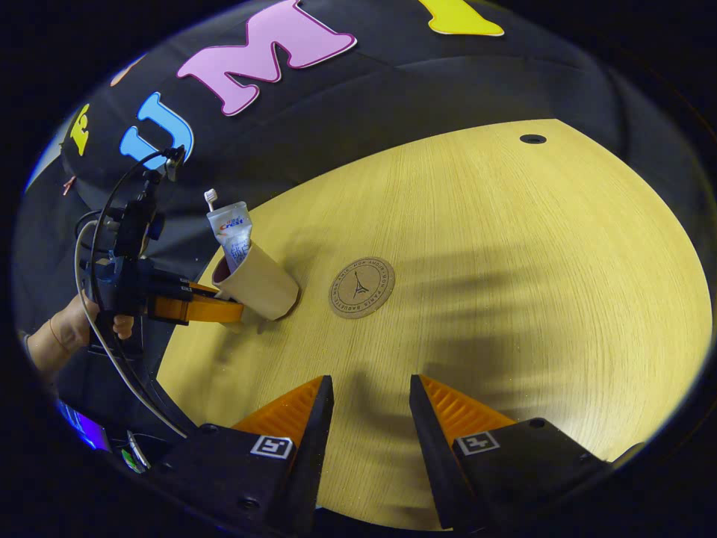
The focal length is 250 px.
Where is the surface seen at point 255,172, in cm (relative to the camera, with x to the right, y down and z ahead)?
(-30.4, -32.3, 61.7)

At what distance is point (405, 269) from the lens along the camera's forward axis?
27.7 centimetres

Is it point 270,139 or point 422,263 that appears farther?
point 270,139

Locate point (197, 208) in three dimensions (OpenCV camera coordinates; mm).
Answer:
(-561, -244, 687)

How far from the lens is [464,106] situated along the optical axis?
0.37 m

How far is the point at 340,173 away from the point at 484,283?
0.49 metres

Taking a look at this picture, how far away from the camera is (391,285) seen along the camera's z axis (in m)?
0.27

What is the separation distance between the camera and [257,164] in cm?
58.4

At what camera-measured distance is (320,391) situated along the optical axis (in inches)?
4.93

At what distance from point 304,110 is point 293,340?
53.7 cm

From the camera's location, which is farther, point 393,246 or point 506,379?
point 393,246

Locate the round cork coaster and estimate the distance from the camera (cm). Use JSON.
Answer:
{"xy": [361, 288], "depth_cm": 29.3}

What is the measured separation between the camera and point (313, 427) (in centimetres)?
8.7

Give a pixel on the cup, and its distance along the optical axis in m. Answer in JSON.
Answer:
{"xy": [261, 288], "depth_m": 0.288}

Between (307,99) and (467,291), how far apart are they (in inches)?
21.10

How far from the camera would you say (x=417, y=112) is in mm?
415

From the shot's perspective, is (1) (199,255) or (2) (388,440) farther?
(1) (199,255)

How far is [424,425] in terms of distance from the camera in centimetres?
8.9

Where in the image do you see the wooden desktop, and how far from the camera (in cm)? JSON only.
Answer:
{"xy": [514, 246], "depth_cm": 21.4}

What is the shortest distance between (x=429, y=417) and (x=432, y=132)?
591 mm
